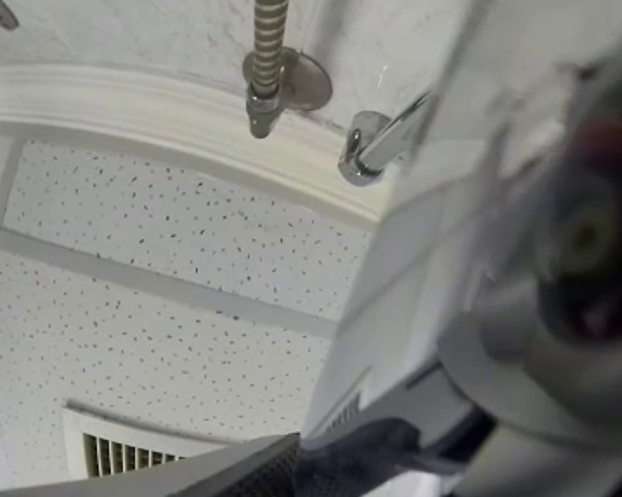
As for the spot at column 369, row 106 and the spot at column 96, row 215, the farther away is the spot at column 96, row 215.
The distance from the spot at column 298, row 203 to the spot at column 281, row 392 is 237 millimeters.
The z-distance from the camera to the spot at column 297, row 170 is 298 millimeters.
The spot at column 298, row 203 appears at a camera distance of 316 millimeters.
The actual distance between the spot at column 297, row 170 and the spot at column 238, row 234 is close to 97 millimeters.
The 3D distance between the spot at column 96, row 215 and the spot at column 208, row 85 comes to 188 millimeters.
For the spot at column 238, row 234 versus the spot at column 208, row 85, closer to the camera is the spot at column 208, row 85.
